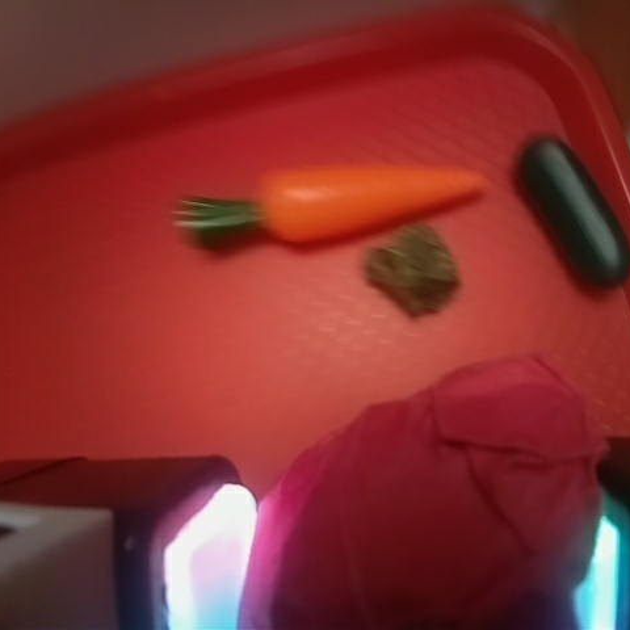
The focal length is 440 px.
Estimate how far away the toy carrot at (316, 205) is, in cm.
19.4
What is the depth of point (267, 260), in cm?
19.6
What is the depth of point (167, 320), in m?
0.19
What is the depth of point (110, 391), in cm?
18.7
